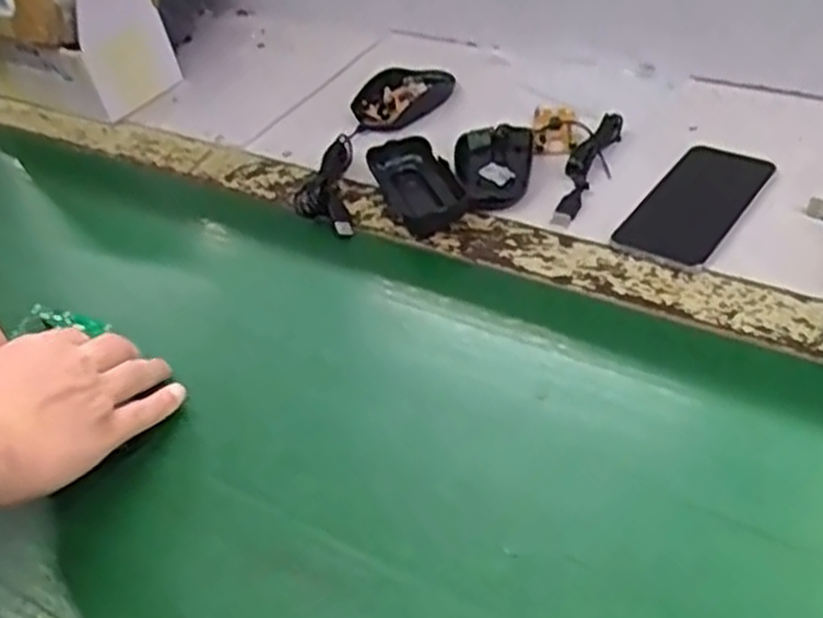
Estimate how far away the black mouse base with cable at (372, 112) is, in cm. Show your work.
Edges: (420, 69), (314, 219)
Real size across the view ≈ 15.6 cm
Size in the image = √((420 − 314)² + (219 − 69)²) = 184 px
Focal length ≈ 820 px
Depth = focal length × real size ÷ size in the image = 820 × 15.6 ÷ 184 = 69.5 cm
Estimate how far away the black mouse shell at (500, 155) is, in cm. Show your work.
Edges: (499, 124), (499, 210)
Real size across the view ≈ 6.8 cm
Size in the image = 210 − 124 = 86 px
Depth = focal length × real size ÷ size in the image = 820 × 6.8 ÷ 86 = 64.8 cm
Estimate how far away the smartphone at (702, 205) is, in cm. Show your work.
Edges: (611, 240), (774, 165)
Real size across the view ≈ 13.0 cm
Size in the image = √((774 − 611)² + (240 − 165)²) = 179 px
Depth = focal length × real size ÷ size in the image = 820 × 13.0 ÷ 179 = 59.6 cm
